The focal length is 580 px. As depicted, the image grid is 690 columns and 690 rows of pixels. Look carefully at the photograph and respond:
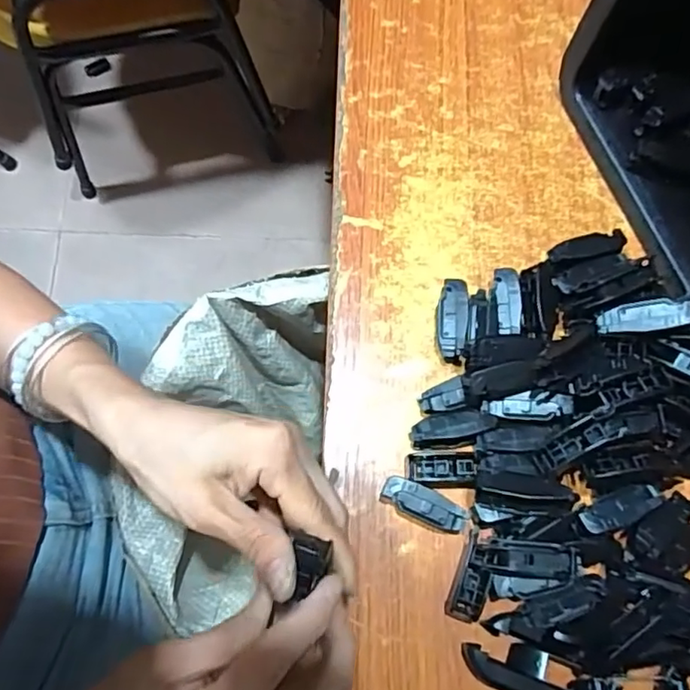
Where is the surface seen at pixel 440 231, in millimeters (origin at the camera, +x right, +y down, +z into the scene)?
(62, -74, 385)

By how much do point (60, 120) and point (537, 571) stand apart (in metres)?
0.86

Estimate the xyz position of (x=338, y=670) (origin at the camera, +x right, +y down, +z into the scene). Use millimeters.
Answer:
(-3, 134, 231)

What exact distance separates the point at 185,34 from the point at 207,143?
30.5cm

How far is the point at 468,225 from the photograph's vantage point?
1.266 ft

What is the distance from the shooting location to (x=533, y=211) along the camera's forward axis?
390 mm

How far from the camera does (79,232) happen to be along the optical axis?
3.399 ft

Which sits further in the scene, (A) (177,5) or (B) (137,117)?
(B) (137,117)

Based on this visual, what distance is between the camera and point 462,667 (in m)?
0.31

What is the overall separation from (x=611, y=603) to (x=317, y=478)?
181mm

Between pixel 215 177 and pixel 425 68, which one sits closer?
pixel 425 68

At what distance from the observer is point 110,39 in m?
0.77

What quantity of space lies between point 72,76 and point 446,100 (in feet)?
3.18

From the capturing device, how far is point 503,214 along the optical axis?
38.9 centimetres

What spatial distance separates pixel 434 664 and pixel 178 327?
0.30 meters

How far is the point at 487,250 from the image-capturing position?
1.253 ft

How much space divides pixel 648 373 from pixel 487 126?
200 mm

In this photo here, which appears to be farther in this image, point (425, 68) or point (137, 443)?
point (425, 68)

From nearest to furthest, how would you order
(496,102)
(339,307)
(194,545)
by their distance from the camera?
(339,307) < (496,102) < (194,545)

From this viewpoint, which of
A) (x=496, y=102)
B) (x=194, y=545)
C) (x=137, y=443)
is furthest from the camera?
(x=194, y=545)

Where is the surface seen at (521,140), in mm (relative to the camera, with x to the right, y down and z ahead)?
(120, -139, 406)

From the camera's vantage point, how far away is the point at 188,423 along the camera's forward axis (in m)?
0.25

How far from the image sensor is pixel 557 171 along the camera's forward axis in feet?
1.31
